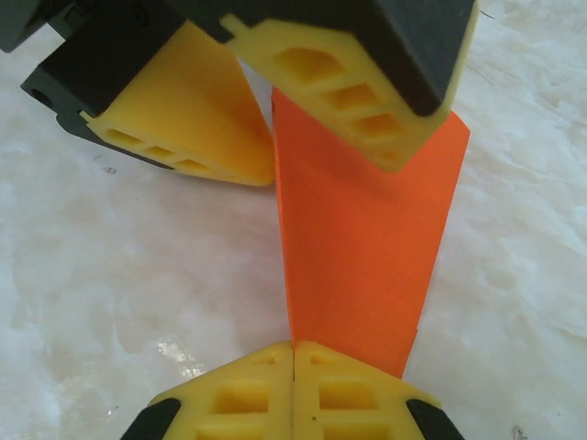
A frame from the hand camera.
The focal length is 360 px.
Query: Give me the depth of point 448,261. Answer in centimeters. No need to be exact.
Result: 14 cm
Query: Please determine how far apart point 67,109 and the folded paper near 367,248 are. Answer in centimeters. No need to be exact.
Result: 11 cm
Query: How far does the camera sit from the folded paper near 367,248? Answer in centimeters. No need to be exact.
Result: 14 cm
Query: In this picture, how far from the camera is point 0,364? Answer in centimeters. No need to be exact.
Result: 11 cm
Query: Need depth of point 556,112 from the camera. Answer in centimeters. No need to be exact.
Result: 20 cm
Query: I'd like to know which is nearer the camera: point 67,109 or point 133,199.
Result: Point 67,109
